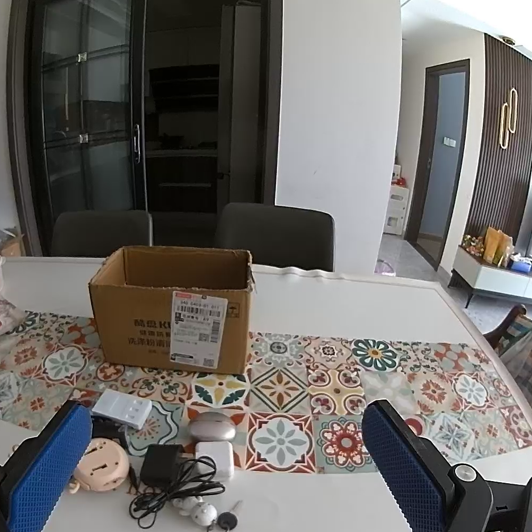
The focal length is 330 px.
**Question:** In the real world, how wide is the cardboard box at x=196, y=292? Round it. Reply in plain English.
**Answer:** roughly 23 cm

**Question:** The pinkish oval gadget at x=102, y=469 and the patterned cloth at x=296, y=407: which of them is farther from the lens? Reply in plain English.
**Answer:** That would be the patterned cloth.

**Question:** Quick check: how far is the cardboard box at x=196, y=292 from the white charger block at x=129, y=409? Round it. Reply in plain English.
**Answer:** approx 19 cm

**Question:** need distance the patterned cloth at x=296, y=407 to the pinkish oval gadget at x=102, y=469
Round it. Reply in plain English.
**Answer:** About 28 cm, straight-line.

